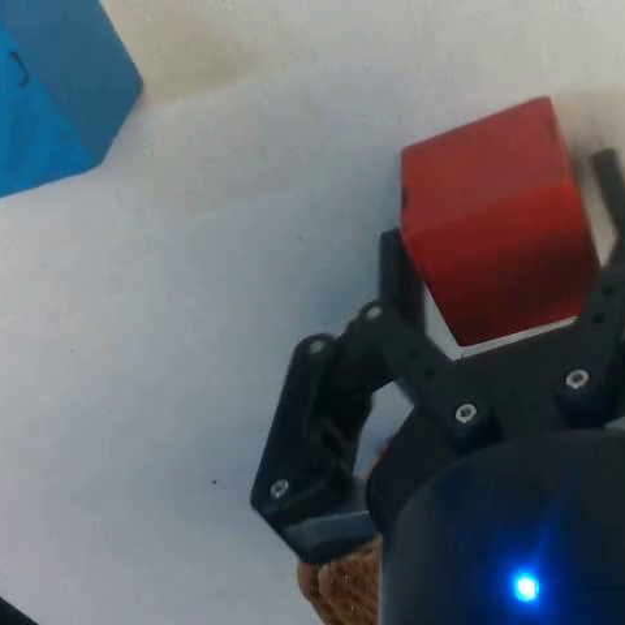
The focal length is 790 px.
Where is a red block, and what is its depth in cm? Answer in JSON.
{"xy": [495, 228], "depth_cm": 21.2}
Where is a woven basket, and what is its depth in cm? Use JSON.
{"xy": [343, 586], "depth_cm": 32.9}
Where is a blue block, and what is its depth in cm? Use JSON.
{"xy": [59, 81], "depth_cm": 19.9}
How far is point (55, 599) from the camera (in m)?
0.467
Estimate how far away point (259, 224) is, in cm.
28.0
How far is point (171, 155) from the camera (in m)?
0.262
